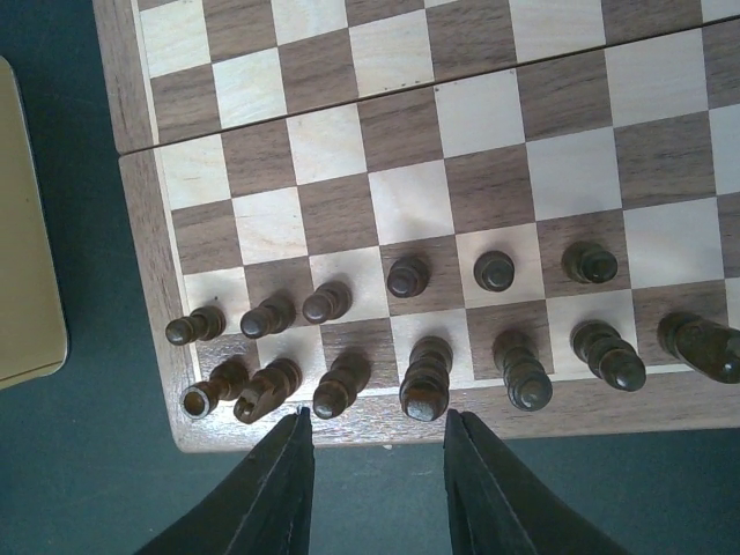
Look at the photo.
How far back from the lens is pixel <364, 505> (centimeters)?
22 centimeters from the camera.
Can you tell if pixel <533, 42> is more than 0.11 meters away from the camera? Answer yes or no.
Yes.
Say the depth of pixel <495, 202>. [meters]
Approximately 0.17 meters.
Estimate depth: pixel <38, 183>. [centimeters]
It's roughly 25 centimeters from the lens.
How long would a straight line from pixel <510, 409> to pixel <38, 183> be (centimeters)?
roughly 27 centimeters
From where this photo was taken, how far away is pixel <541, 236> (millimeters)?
I'd estimate 171 millimeters.
